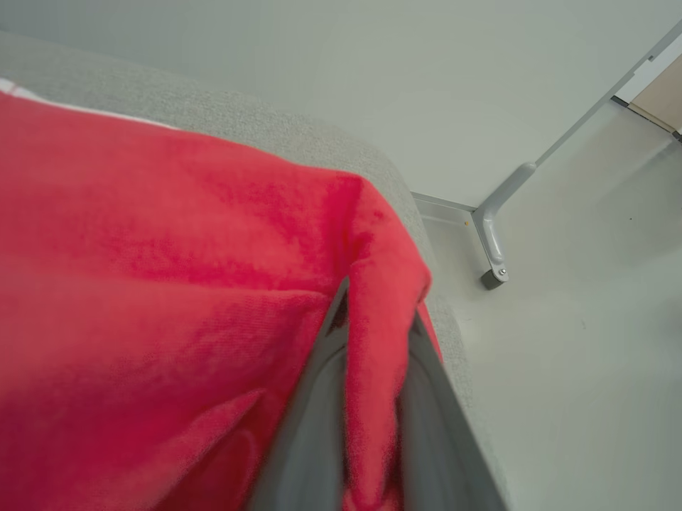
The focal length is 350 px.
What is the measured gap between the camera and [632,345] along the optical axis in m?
1.107

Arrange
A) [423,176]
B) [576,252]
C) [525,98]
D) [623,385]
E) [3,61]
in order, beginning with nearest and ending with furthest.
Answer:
[3,61], [525,98], [423,176], [623,385], [576,252]

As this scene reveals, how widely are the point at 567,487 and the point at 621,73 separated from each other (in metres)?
0.841

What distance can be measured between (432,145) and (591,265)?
103.0 cm

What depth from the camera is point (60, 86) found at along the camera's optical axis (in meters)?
0.197

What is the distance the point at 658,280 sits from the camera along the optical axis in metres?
1.438

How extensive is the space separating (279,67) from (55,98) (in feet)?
1.226

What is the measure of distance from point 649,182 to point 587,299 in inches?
62.59

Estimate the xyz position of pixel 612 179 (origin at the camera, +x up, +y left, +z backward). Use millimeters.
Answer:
(430, -1526, -1872)

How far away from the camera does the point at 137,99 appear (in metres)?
0.221

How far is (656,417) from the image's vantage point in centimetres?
95.9

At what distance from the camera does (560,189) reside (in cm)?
153.7

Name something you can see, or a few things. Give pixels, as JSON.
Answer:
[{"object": "garment", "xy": [118, 283]}]

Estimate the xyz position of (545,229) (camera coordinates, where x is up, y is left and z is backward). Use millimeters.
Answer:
(98, -777, -1289)

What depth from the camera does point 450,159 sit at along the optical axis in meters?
0.695

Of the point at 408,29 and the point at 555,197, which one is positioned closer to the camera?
the point at 408,29

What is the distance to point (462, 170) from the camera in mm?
724

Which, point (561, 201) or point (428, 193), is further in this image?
point (561, 201)
